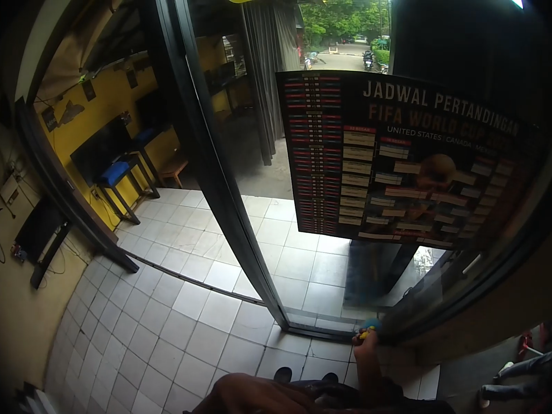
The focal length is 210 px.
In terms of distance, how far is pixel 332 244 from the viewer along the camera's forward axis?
1965mm

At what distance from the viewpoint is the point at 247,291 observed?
5.564ft

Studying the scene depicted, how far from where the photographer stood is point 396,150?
0.870ft

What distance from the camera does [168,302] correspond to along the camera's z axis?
1.608m

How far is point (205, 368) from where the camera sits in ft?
3.811

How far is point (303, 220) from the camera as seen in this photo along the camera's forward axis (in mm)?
445

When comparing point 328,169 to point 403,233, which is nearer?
point 328,169

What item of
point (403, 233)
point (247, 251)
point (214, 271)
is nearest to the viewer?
point (403, 233)

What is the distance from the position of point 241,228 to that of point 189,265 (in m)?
1.669

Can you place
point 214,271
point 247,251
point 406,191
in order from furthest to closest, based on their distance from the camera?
point 214,271 → point 247,251 → point 406,191

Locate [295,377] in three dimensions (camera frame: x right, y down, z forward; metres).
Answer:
(0.126, 1.158, 1.093)

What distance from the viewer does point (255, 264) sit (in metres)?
0.659

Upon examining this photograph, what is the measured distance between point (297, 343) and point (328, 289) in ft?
1.704

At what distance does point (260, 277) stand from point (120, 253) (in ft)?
6.908

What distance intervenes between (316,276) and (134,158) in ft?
9.326

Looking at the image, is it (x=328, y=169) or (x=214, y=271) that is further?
(x=214, y=271)

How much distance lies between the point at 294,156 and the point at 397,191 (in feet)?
0.600

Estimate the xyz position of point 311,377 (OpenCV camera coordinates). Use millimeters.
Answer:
(232, 1146, 1078)

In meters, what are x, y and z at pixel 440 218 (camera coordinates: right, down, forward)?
(0.319, 0.019, 0.320)

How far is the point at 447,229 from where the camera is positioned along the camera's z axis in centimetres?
32.8

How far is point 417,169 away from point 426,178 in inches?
1.11

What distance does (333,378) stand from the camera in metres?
1.019
